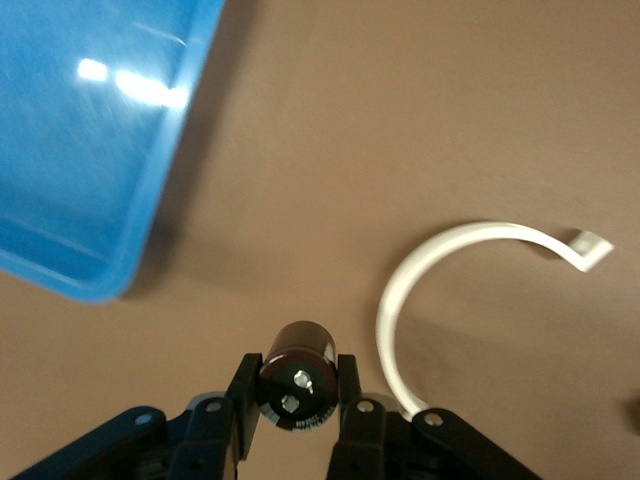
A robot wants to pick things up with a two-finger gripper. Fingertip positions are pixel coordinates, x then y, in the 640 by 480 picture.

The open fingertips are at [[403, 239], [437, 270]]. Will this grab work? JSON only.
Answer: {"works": true}

